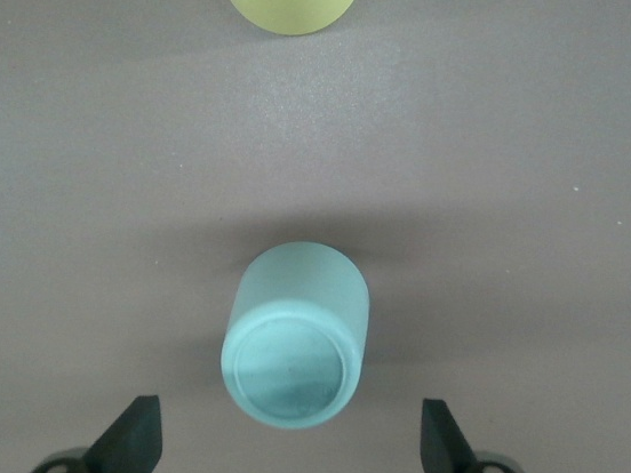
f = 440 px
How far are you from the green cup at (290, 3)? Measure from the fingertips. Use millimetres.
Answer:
My estimate: 172 mm.
